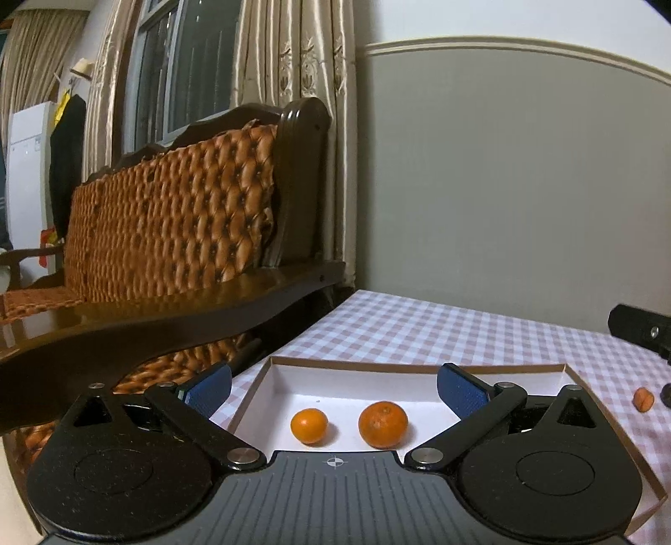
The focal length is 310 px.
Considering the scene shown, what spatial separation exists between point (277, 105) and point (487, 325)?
0.626 m

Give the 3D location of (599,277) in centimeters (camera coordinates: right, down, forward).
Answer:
(50.1, -2.0, 43.6)

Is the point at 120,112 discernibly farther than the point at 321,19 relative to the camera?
Yes

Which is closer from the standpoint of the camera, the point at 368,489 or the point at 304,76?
the point at 368,489

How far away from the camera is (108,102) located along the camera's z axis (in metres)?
1.156

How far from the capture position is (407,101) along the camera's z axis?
0.550 meters

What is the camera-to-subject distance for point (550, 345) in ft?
1.329

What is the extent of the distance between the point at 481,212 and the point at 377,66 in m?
0.387

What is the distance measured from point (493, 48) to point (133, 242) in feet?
3.403

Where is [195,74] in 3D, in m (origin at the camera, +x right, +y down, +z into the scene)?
(-0.577, -0.887, 0.980)

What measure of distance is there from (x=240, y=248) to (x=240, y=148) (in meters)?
0.211

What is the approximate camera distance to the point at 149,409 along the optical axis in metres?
0.077

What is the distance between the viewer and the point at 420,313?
1.765 ft

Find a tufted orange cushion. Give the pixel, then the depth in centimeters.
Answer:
(168, 227), 67.7 centimeters

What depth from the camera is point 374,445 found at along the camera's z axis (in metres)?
0.234

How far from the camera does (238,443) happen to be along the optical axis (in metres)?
0.065

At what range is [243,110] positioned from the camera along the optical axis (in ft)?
2.036

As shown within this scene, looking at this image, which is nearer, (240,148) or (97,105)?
(240,148)
